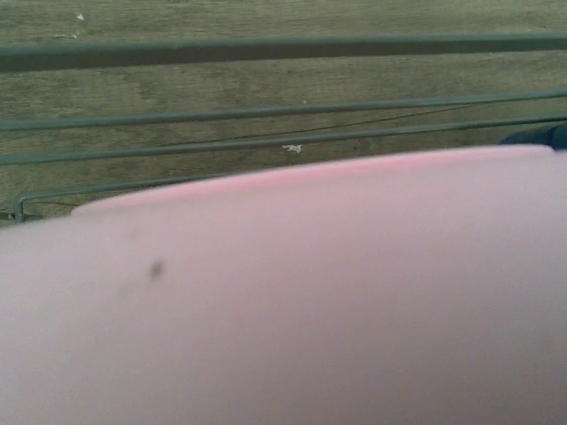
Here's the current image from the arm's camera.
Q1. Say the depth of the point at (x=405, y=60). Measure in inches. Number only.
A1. 8.9

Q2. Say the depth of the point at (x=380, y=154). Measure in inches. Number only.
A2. 8.8

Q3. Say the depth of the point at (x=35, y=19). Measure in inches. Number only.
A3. 7.2

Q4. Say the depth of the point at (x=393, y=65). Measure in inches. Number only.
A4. 8.8

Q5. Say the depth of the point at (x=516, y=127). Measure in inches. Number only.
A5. 9.6

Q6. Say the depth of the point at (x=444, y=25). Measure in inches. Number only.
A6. 9.1

